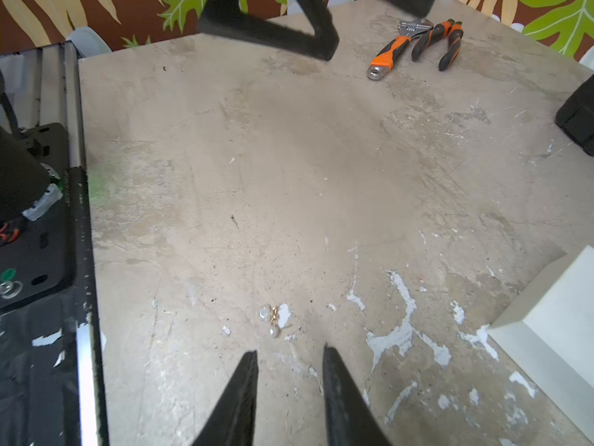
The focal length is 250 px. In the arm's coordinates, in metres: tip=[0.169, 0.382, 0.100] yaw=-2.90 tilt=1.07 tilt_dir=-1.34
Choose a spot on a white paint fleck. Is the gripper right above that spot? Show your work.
White paint fleck: pixel (404, 394)
Spot straight below the gripper: (285, 383)
Gap right in the picture ≈ 0.080 m
Gap up in the picture ≈ -0.004 m
Picture right, in the arm's axes = (cos(yaw), sin(yaw)) = (cos(-2.90), sin(-2.90)) = (-0.971, -0.239)
Picture up, in the arm's axes = (-sin(yaw), cos(yaw)) = (0.239, -0.971)
Move = gap right × picture right + gap up × picture up = 0.080 × (-0.971, -0.239) + (-0.004) × (0.239, -0.971) = (-0.079, -0.015) m
Goal = tip + move = (0.169, 0.382) + (-0.079, -0.015) = (0.090, 0.367) m
Distance to move = √((-0.079)² + (-0.015)²) = 0.080 m
Lined up (within 0.02 m)? 0.080 ≥ 0.02, so no
